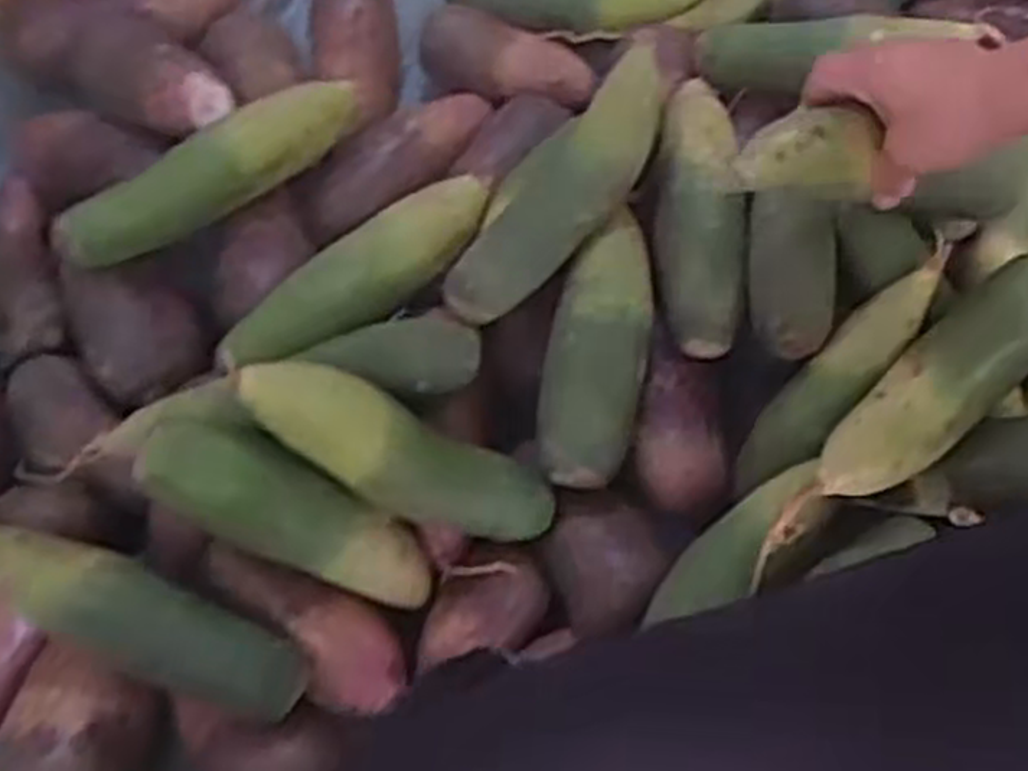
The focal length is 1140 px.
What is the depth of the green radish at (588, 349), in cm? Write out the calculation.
Opposite edges: (627, 209), (566, 486)
Actual span: about 17.7 cm
Span in the image = sqrt((627 - 566)^2 + (486 - 209)^2) = 284 px
Distance = focal length * actual span / span in the image = 1140 * 17.7 / 284 = 71.0 cm
